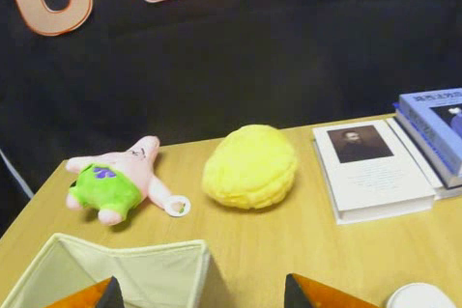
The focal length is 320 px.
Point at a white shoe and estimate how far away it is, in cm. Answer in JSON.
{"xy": [418, 301], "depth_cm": 25.0}
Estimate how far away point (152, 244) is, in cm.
48.9
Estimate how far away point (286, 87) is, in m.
0.76
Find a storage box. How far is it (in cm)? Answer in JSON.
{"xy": [174, 290], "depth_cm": 30.1}
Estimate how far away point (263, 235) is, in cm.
45.7
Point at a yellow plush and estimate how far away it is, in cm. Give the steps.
Position in the image: (251, 164)
Edges: (205, 166), (296, 166)
Span in pixels = 296 - 205 = 91 px
Real span ≈ 14.2 cm
Distance = focal length * real span / span in pixels = 320 * 14.2 / 91 = 49.9 cm
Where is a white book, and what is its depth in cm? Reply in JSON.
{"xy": [380, 188], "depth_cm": 42.6}
